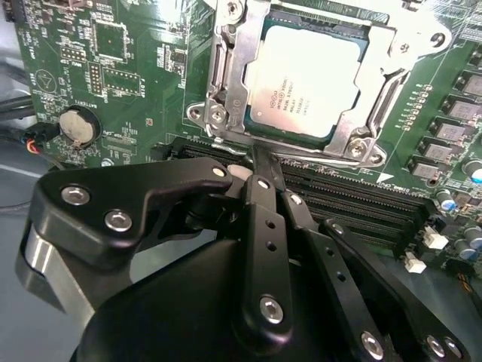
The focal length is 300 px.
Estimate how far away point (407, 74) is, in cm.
12.2
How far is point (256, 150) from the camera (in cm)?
15.1
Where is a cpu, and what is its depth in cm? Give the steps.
Location: (305, 79)
Endpoints: (251, 69), (356, 95)
Size in pixels = √((356 − 251)² + (95 − 69)²) = 108 px
True size ≈ 4.8 cm
Depth = focal length × true size / size in pixels = 300 × 4.8 / 108 = 13.3 cm
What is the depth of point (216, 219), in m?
0.112
